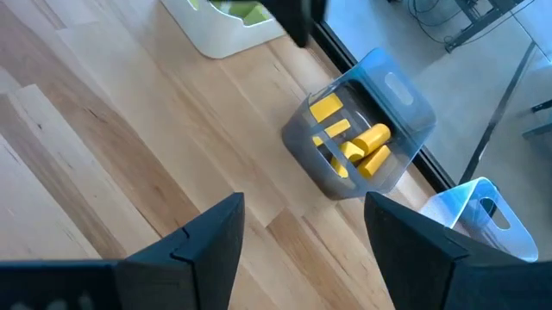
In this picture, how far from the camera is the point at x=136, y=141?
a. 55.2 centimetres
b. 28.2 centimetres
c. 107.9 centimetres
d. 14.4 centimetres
b.
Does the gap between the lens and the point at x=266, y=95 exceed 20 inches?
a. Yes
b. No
b.
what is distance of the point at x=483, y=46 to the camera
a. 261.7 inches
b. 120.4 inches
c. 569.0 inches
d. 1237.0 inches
b.
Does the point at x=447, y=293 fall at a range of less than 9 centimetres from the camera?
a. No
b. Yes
b.
